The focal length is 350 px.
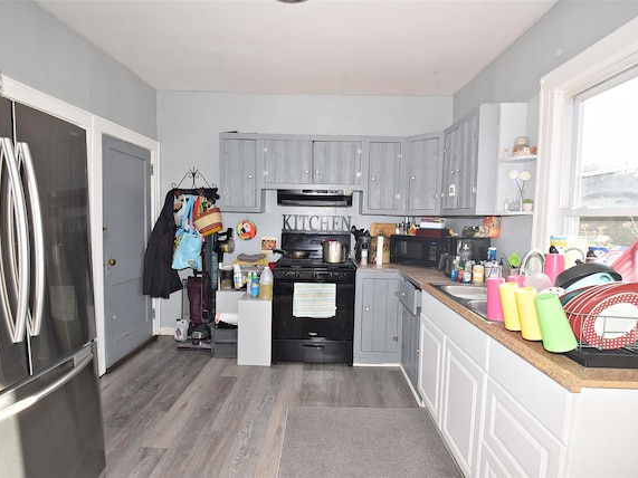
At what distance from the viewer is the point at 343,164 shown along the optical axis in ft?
11.6

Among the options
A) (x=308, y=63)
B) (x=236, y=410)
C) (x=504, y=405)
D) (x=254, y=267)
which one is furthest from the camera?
(x=254, y=267)

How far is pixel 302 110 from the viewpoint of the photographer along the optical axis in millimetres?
3732

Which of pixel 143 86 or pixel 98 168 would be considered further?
pixel 143 86

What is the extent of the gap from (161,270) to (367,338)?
6.82 ft

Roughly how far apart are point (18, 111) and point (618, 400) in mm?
2090

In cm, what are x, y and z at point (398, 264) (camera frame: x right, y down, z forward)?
(77, 24, 341)

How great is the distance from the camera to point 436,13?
2.20m

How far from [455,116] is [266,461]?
347 centimetres

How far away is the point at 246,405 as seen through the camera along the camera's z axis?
2.48 meters

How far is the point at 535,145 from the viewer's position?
2.23 metres

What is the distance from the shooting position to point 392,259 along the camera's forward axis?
3.46 meters

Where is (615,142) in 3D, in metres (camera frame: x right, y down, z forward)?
(1.50, -0.49, 1.79)

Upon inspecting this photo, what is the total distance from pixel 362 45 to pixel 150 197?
2.52 meters

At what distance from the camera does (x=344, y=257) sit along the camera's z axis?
3.43 metres

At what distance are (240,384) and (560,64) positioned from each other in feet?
9.99

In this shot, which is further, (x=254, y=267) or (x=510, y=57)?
(x=254, y=267)

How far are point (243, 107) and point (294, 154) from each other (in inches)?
32.3

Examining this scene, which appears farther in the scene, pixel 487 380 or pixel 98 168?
pixel 98 168

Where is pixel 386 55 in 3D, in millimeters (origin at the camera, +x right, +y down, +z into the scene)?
(530, -1450, 2786)

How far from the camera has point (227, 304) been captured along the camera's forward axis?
3.37m

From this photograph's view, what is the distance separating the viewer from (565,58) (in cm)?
200

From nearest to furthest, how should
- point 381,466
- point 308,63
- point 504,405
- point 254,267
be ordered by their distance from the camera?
1. point 504,405
2. point 381,466
3. point 308,63
4. point 254,267
